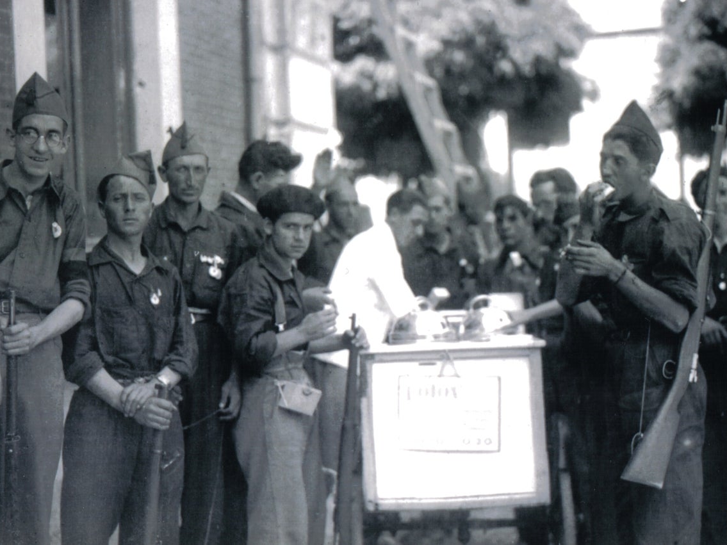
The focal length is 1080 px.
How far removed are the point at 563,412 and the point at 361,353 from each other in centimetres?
180

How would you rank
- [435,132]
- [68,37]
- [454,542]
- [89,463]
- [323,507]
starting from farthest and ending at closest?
1. [435,132]
2. [68,37]
3. [454,542]
4. [323,507]
5. [89,463]

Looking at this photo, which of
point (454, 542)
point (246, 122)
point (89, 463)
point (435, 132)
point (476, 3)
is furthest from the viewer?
point (476, 3)

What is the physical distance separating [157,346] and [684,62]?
13.2 m

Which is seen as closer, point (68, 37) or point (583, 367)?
point (583, 367)

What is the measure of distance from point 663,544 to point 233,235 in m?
2.38

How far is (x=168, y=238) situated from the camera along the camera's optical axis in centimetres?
502

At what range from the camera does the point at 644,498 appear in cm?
425

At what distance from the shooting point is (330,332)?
455 cm

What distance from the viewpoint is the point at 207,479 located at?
16.6 feet

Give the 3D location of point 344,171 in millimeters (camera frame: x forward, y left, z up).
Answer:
(7328, 131, 689)

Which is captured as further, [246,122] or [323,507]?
[246,122]

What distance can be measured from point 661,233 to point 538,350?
2.33 ft

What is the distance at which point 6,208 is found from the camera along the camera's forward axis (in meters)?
4.11

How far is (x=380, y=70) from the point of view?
18.8 m

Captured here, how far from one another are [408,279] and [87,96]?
2.59m

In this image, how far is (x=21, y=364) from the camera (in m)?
4.02

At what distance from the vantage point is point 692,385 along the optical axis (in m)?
4.31

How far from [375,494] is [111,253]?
58.9 inches

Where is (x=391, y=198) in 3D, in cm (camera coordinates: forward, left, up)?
(704, -18, 48)

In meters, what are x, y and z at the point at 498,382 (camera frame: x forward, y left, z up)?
(4.55, -0.57, -0.46)

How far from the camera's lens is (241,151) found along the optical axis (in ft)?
31.3

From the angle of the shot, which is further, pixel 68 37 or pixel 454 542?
pixel 68 37
